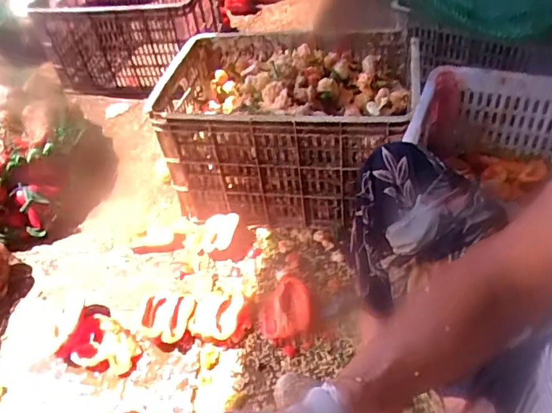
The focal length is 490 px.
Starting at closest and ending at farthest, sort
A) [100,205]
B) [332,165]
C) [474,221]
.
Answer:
[474,221] → [332,165] → [100,205]

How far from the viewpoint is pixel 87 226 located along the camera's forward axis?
1153 millimetres

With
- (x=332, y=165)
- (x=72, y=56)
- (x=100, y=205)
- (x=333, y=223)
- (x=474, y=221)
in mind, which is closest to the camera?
(x=474, y=221)

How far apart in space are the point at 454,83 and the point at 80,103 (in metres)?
1.049

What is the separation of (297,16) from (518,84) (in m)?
1.269

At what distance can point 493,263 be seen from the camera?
1.295 feet

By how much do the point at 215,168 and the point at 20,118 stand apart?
1.812 feet

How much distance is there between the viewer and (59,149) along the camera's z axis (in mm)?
1187

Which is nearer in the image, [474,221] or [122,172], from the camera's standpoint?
[474,221]

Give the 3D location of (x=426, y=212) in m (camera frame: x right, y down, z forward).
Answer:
(0.173, 0.006, 0.566)

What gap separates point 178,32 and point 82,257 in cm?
79.2

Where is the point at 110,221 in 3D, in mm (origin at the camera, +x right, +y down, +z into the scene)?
(-388, 36, 1155)

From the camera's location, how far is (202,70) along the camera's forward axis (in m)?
1.230

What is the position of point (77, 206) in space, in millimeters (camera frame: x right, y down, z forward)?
(-478, 0, 1187)

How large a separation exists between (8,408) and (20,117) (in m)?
0.698

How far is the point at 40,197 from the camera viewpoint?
3.686 ft

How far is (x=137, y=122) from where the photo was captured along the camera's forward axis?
1.473 m

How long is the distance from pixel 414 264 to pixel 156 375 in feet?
1.722

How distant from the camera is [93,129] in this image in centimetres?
134.3

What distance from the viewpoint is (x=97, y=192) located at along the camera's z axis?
3.967 ft

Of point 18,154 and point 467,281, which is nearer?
point 467,281

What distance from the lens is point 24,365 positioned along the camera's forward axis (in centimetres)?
89.3
